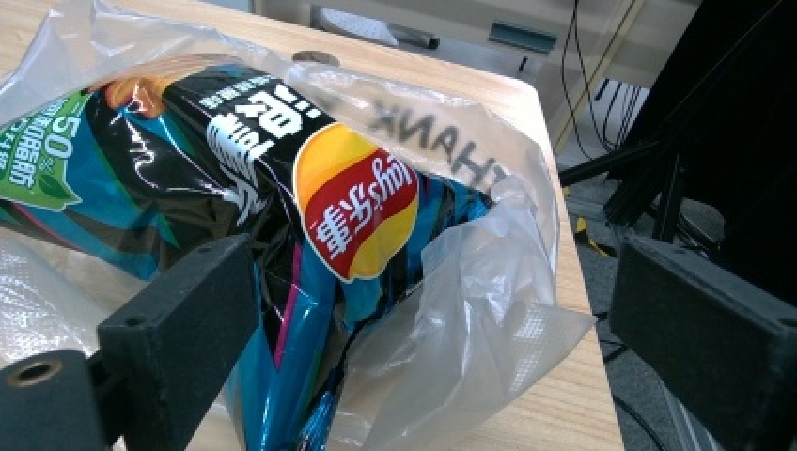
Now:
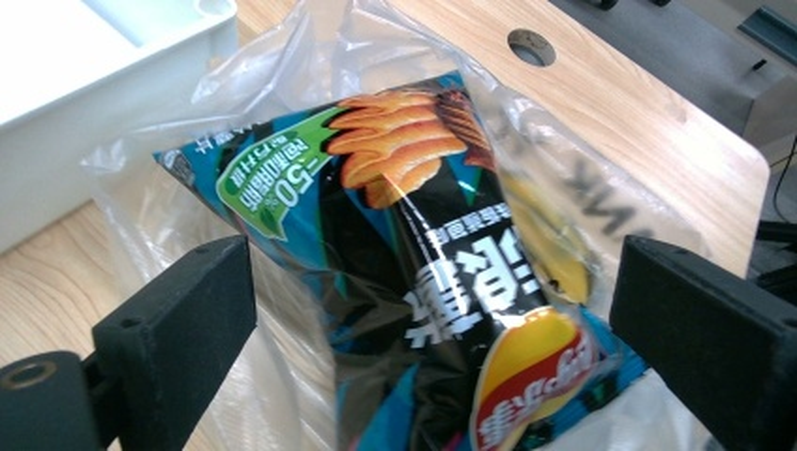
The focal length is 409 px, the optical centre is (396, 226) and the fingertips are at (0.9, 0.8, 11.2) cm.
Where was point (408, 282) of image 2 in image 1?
[210, 164]
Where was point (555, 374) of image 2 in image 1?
[374, 180]
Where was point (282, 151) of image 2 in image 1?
[42, 113]
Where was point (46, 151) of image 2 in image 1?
out of view
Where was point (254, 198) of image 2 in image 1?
[26, 171]
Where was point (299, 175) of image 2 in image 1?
[65, 123]
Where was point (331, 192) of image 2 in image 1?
[105, 123]
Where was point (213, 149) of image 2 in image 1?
out of view
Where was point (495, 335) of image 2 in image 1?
[294, 150]
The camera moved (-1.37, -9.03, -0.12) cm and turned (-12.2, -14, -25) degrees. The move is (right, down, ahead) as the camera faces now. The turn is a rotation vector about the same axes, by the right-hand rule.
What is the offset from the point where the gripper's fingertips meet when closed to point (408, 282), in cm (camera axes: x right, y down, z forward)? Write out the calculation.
In image 1: (210, 164)
Lens distortion: small
Without the rotation = (210, 164) rotated by (12.2, 14, 25) degrees = (370, 27)
Disparity in y = 27 − 282 = -255 px
Pixels from centre = 27 − 226 = -199 px
Depth = (focal length × move down − pixels from centre × move ahead) / disparity = (409 × (-9.03) − (-199) × (-0.12)) / (-255) = (-3693.27 − 23.88) / (-255) = -3717.15 / (-255) = 14.6 cm
Right of the camera = (x − centre x) × depth / focal length = (408 − 396) × 14.6 / 409 = 0.4 cm
Down from the camera = (y − centre y) × depth / focal length = (282 − 226) × 14.6 / 409 = 2.0 cm
Offset = (right, down, depth) − fingertips = (0.4, 2.0, 14.6) − (0.9, 0.8, 11.2) = (-0.5, 1.2, 3.4) cm
Is that point where the fingertips would close? no
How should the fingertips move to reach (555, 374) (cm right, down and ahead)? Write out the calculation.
In image 1: (374, 180)
Lens distortion: small
Without the rotation = (374, 180) rotated by (12.2, 14, 25) degrees = (517, 106)
Disparity in y = 106 − 374 = -268 px
Pixels from centre = 106 − 226 = -120 px
Depth = (focal length × move down − pixels from centre × move ahead) / disparity = (409 × (-9.03) − (-120) × (-0.12)) / (-268) = (-3693.27 − 14.4) / (-268) = -3707.67 / (-268) = 13.8 cm
Right of the camera = (x − centre x) × depth / focal length = (555 − 396) × 13.8 / 409 = 5.4 cm
Down from the camera = (y − centre y) × depth / focal length = (374 − 226) × 13.8 / 409 = 5.0 cm
Offset = (right, down, depth) − fingertips = (5.4, 5.0, 13.8) − (0.9, 0.8, 11.2) = (4.5, 4.2, 2.6) cm
Is that point where the fingertips would close? no
